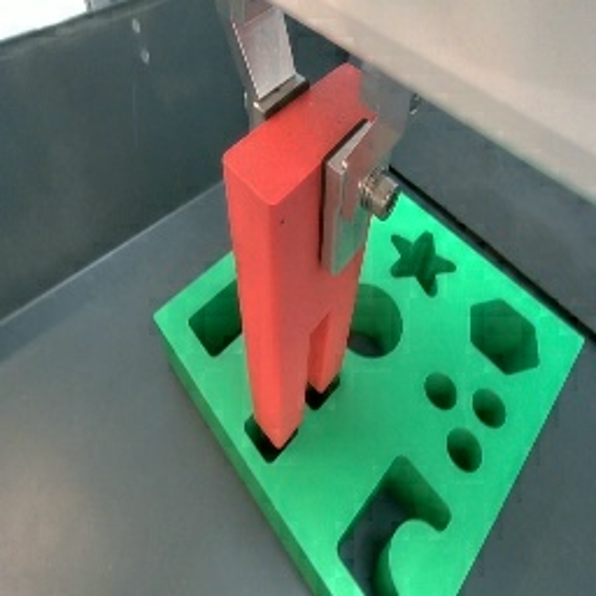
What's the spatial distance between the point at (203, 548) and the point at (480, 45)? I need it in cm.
25.6 cm
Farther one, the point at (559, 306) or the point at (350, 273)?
the point at (559, 306)
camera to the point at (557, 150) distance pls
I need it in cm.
6.3 cm
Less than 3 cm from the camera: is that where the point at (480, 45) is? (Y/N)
N
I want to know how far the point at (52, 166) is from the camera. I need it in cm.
31.3 cm
